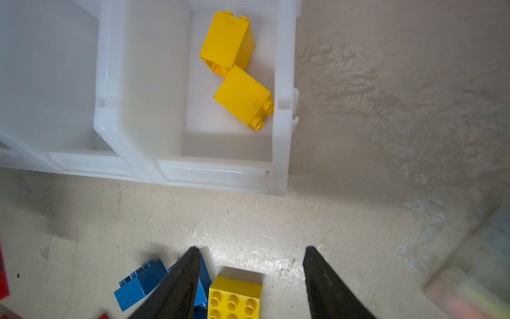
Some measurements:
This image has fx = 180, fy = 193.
Input: On a mirror-reversed display of this view, which side of the blue lego at (137, 285) would the yellow lego at (229, 44) show up on, right or left?
Output: Left
Input: To correct an aim that landed on the yellow brick at (243, 96) when the blue lego at (137, 285) was the target, which way in the image should it move, left or right?
Output: Left
